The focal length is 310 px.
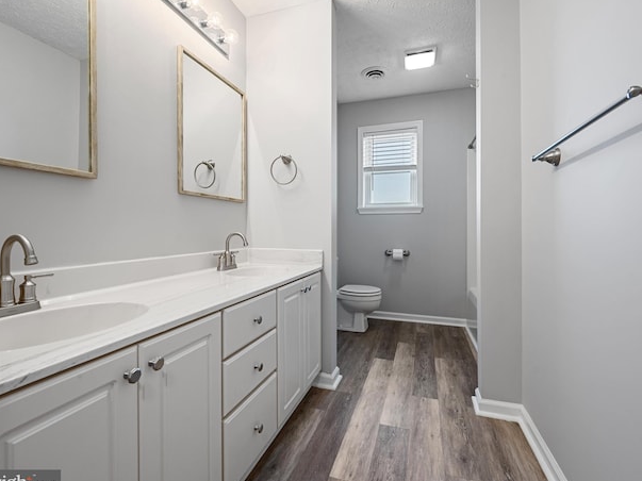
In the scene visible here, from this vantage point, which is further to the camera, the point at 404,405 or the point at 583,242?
the point at 404,405

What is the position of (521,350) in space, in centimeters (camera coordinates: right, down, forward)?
(107, 59, 167)

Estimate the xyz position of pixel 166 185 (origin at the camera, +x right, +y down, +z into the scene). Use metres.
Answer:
(-0.78, -0.28, 1.55)

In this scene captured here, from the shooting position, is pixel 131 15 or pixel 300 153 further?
pixel 300 153

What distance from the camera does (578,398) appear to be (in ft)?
3.56

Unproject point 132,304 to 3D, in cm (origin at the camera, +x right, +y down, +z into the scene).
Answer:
(-63, 21, 103)

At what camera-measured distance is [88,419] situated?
2.07 ft

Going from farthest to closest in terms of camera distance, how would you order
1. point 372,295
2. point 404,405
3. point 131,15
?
point 372,295 → point 404,405 → point 131,15

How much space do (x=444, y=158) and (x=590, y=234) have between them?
8.25 ft

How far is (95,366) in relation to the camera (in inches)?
25.2

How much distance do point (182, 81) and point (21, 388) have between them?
156cm

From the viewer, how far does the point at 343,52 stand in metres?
2.68

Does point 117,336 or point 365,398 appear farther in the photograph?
point 365,398

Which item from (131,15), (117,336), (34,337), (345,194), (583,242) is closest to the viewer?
(117,336)

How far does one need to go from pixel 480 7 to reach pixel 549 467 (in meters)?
2.26

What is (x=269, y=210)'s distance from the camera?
7.13 ft

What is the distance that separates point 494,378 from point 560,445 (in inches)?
20.4

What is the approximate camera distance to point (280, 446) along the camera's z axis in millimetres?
1450

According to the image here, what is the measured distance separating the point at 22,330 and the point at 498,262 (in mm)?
2007

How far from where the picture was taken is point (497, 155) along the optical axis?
1.70m

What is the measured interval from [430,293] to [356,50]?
8.15 feet

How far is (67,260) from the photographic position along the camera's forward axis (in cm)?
112

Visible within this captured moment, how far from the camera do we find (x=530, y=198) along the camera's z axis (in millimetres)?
1547
